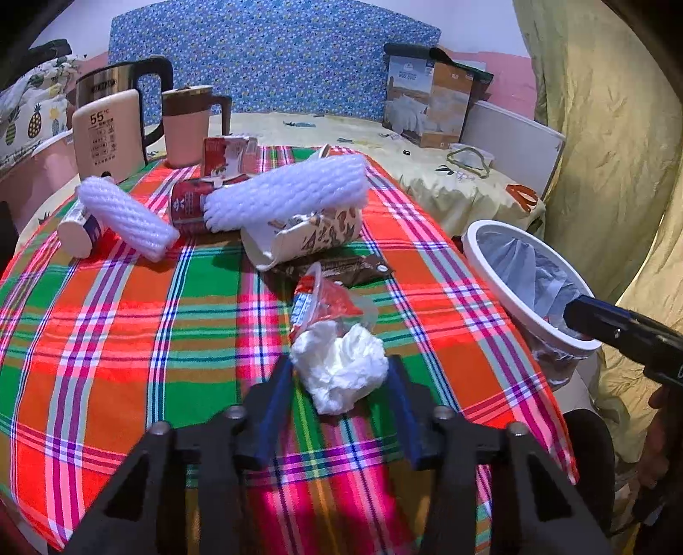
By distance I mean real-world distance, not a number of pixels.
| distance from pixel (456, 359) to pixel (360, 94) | 162 centimetres. |
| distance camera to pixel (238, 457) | 6 centimetres. |
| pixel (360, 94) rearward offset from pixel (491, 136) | 19 centimetres. |
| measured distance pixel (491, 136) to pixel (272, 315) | 148 centimetres. |
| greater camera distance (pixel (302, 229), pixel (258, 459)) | Pixel (302, 229). |
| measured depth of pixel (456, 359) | 16 centimetres. |
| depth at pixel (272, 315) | 16 centimetres. |
